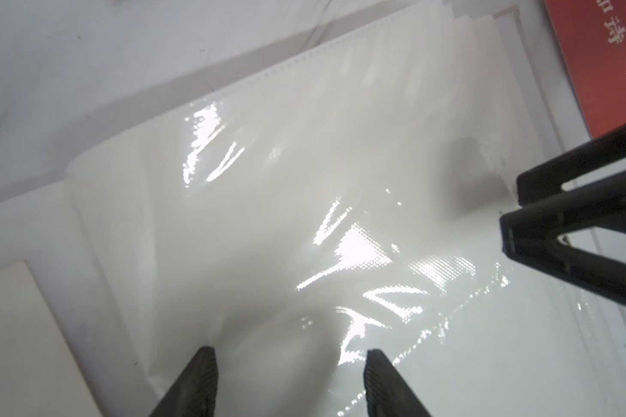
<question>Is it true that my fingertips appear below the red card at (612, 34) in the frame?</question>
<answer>Yes.</answer>
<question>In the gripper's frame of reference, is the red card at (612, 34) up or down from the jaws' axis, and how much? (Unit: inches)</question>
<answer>The TCP, moving up or down in the gripper's own frame to center on the red card at (612, 34), needs to go 3.8 in up.</answer>
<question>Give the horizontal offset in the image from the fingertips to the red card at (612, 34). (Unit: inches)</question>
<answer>I need to move sideways to line up with the red card at (612, 34), and the move is 7.7 in right.</answer>
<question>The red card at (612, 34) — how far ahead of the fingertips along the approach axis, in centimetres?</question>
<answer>The forward distance from the fingertips along the approach axis to the red card at (612, 34) is 14.1 cm.</answer>
